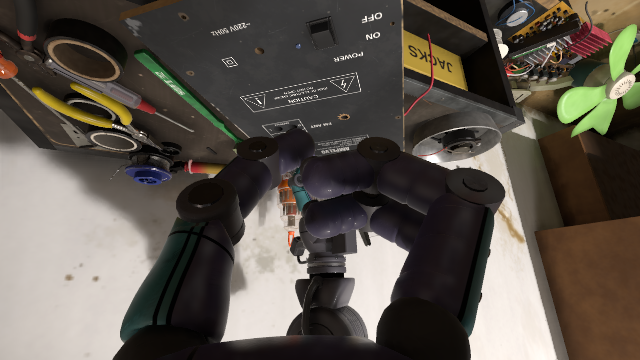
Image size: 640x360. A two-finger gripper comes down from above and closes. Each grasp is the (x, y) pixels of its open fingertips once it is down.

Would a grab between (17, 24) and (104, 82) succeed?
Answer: No

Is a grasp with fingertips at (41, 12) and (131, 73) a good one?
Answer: Yes

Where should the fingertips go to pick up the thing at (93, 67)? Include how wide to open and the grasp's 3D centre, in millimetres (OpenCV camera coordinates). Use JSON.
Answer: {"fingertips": [[37, 4], [126, 80]], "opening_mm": 73, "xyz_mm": [-173, -98, 212]}

